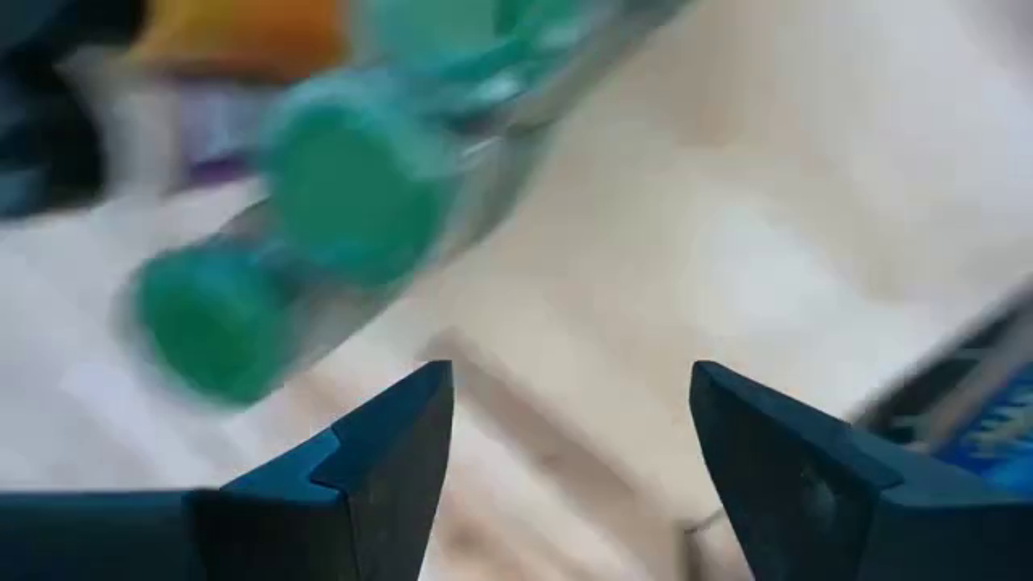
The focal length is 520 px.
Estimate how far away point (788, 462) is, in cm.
7.3
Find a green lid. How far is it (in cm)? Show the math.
Pixel: (213, 317)
Edges: (155, 258), (277, 380)
Size in the image = sqrt((277 - 155)^2 + (380 - 258)^2) = 173 px
True size ≈ 4.2 cm
Depth = focal length * true size / size in the image = 520 * 4.2 / 173 = 12.6 cm
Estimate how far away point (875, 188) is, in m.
0.19
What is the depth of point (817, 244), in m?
0.20
